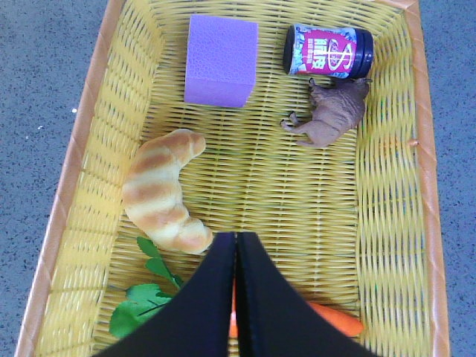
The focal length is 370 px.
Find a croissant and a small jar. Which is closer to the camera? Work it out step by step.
Croissant: at (154, 207), depth ≈ 29.6 cm
Small jar: at (336, 52), depth ≈ 35.0 cm
Compare the depths: 29.6 < 35.0
Answer: croissant
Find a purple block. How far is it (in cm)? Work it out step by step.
Position in the image: (222, 51)
Endpoints: (218, 105), (224, 18)
Size in the image = √((224 − 218)² + (105 − 18)²) = 87 px
Physical size ≈ 7.8 cm
Distance = focal length × physical size ÷ size in the image = 370 × 7.8 ÷ 87 = 33.2 cm
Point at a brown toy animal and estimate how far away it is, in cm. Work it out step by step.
Position in the image: (339, 111)
Endpoints: (304, 145), (349, 79)
Size in the image = √((349 − 304)² + (145 − 79)²) = 80 px
Physical size ≈ 7.9 cm
Distance = focal length × physical size ÷ size in the image = 370 × 7.9 ÷ 80 = 36.5 cm
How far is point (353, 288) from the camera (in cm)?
32.6
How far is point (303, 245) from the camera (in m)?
0.336
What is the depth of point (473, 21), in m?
0.435
